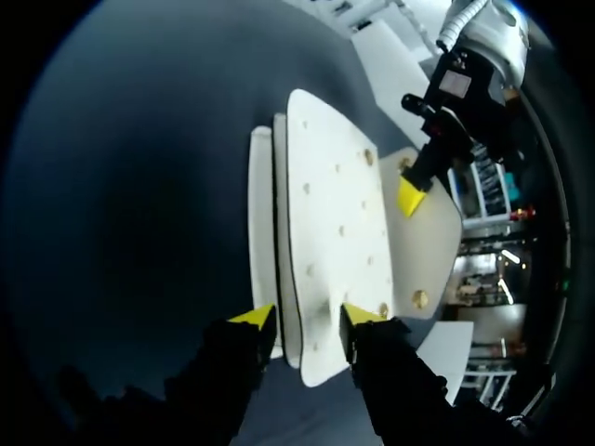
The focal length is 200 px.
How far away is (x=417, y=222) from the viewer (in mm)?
186

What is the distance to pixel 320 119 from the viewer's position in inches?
5.43

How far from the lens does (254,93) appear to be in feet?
0.52

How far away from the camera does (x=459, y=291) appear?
115.20 inches

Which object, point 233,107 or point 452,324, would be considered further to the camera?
point 452,324

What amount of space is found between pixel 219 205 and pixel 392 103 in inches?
17.66

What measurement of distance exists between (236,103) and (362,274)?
0.617 ft

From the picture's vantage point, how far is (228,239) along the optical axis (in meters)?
0.14

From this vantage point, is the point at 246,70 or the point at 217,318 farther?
the point at 246,70

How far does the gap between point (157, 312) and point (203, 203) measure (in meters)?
0.08

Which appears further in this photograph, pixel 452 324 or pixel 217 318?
pixel 452 324

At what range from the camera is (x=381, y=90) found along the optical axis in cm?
35.5

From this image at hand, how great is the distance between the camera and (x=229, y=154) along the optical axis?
140 mm

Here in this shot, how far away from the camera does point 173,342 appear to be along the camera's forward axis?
0.10 meters

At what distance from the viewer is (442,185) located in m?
0.16

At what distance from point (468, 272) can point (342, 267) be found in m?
3.99

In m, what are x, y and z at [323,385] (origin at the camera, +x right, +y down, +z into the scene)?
(0.019, 0.175, 0.176)

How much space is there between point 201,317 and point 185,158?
0.371 ft

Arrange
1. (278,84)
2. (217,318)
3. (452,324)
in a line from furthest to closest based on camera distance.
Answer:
(452,324) → (278,84) → (217,318)

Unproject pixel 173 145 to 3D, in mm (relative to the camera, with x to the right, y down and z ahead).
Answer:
(-97, -63, 110)

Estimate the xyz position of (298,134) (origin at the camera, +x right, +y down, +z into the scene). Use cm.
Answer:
(-0.6, -6.6, 12.2)

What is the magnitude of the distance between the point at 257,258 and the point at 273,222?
3.2 centimetres

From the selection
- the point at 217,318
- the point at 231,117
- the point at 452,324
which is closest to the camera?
the point at 217,318
